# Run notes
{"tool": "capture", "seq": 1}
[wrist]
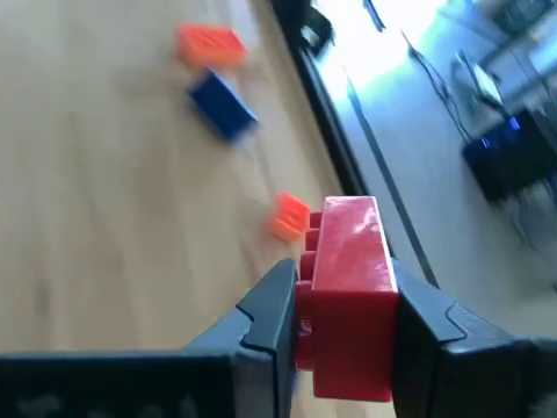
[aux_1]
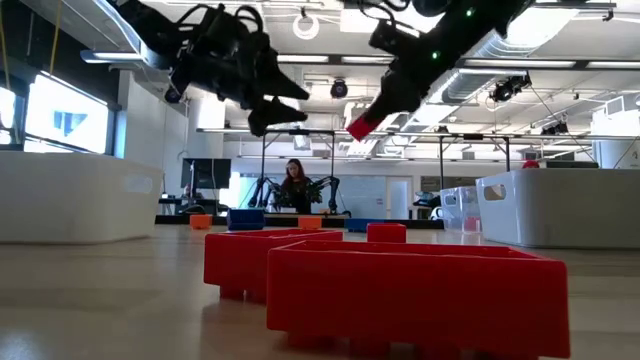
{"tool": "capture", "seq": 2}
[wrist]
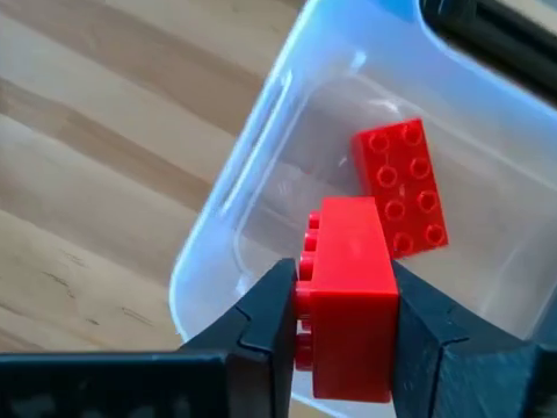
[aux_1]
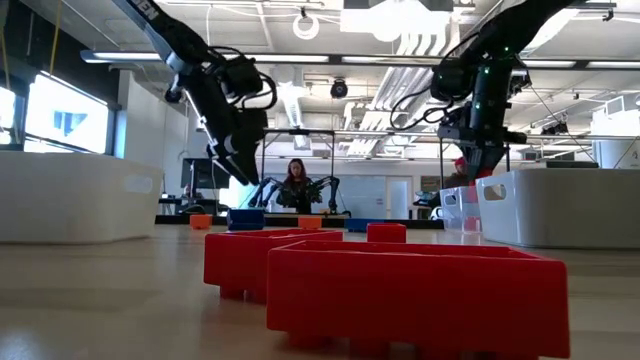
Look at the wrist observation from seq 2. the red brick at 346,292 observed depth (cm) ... 7.9
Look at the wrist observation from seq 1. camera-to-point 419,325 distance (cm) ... 6.7
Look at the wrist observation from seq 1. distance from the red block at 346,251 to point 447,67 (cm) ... 375.7
